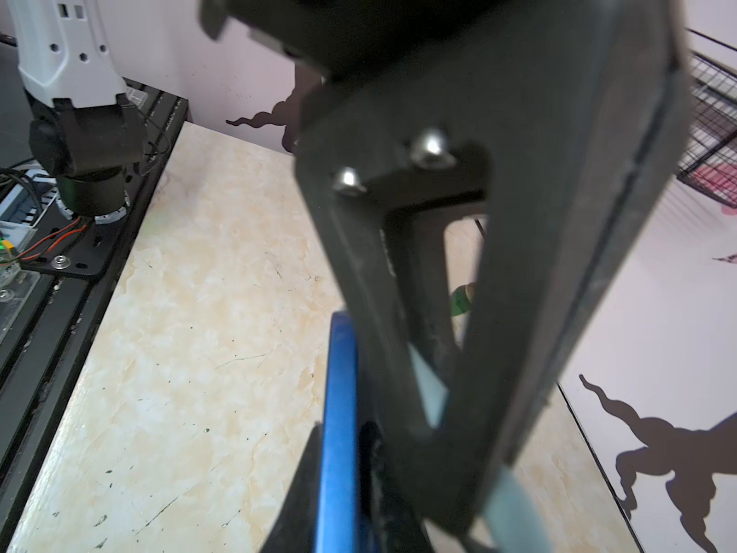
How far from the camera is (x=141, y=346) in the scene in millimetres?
309

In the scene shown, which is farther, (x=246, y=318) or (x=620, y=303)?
(x=620, y=303)

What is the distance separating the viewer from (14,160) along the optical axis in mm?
346

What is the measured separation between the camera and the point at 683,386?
0.502 meters

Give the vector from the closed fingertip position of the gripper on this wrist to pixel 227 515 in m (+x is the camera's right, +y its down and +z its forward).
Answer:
(-0.119, 0.149, 0.175)

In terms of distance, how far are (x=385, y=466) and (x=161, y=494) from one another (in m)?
0.288

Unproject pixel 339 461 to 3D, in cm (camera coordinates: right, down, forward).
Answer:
(-0.6, 3.6, 6.5)

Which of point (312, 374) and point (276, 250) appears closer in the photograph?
point (312, 374)

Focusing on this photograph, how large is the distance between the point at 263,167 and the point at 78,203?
0.305 meters

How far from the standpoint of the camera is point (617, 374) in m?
0.571

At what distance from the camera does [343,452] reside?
0.216 feet

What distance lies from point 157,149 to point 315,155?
1.759ft

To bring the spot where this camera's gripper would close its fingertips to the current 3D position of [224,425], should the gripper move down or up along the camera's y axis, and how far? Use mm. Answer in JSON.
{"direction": "down", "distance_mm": 93}

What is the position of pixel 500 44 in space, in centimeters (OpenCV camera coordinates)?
(1.7, -2.8, 4.1)

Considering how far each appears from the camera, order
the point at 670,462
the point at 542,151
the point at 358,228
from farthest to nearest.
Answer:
the point at 670,462 → the point at 358,228 → the point at 542,151

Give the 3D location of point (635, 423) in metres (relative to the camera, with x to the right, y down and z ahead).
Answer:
(0.427, 0.219, 0.539)

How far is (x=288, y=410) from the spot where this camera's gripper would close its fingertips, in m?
0.279

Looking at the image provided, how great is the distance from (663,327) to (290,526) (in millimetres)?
674

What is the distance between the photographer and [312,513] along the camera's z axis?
0.063 meters

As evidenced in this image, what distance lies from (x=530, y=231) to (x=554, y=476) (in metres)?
0.564

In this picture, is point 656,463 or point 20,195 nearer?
point 20,195

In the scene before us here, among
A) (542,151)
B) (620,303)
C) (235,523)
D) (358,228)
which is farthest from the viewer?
(620,303)

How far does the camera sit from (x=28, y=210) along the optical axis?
32.7 cm

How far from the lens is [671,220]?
1.766 feet

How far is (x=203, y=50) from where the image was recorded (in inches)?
20.92

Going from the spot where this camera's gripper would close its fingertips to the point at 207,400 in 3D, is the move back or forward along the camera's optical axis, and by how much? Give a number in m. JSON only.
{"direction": "forward", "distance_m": 0.216}

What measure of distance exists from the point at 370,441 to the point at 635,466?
654mm
